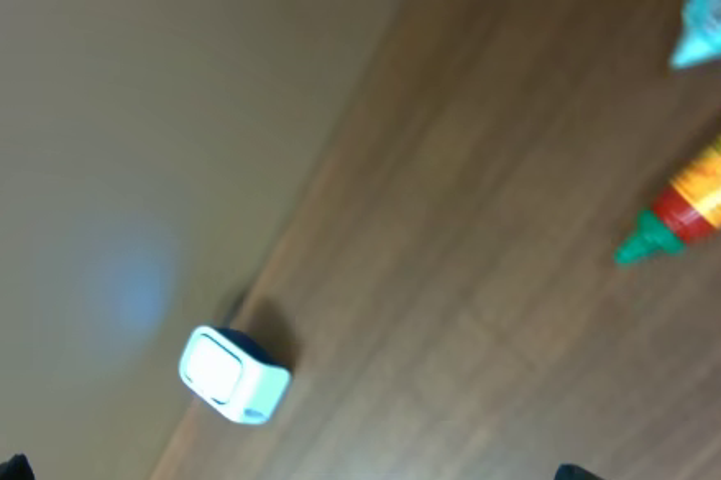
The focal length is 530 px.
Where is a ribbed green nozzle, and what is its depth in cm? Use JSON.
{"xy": [654, 239], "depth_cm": 39.9}
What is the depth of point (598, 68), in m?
0.473
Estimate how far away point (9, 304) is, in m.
0.583
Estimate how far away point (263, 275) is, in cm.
75.9
